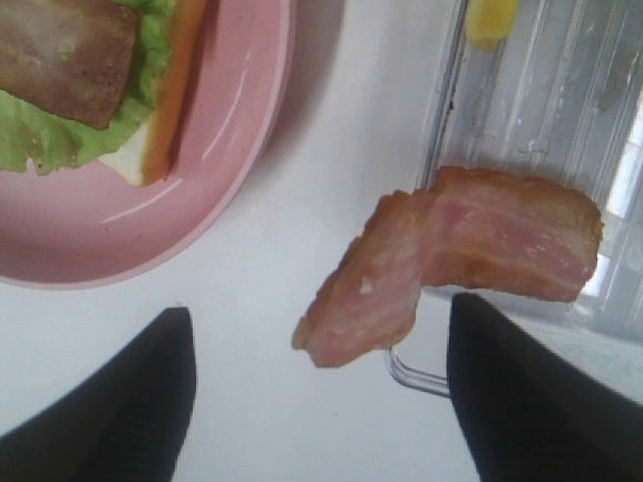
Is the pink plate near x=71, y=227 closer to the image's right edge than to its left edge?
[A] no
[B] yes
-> A
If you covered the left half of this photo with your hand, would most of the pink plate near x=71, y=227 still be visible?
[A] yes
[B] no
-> B
